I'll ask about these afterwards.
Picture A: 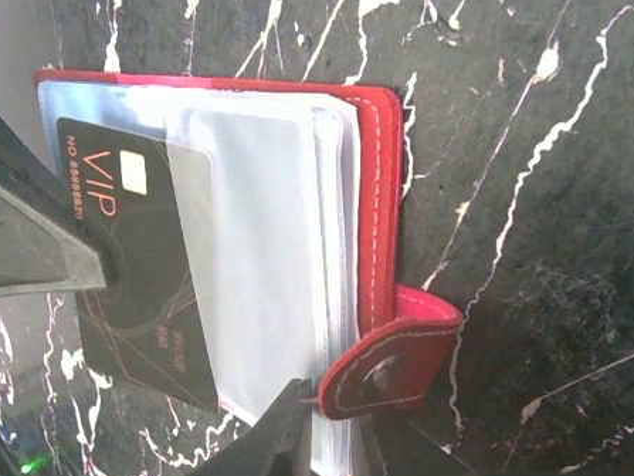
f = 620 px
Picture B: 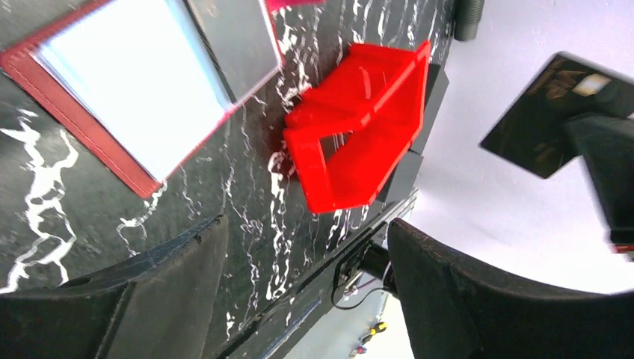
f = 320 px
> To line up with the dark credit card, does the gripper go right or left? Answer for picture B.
right
